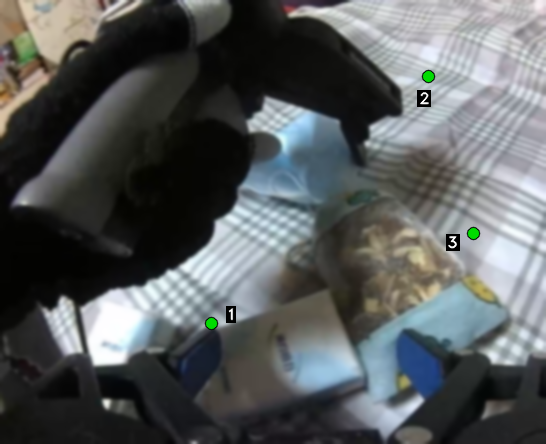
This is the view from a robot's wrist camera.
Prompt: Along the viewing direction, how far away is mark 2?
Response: 36.4 cm.

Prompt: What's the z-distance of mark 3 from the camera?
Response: 19.6 cm.

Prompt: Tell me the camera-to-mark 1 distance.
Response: 21.0 cm.

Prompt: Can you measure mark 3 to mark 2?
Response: 25.1 cm.

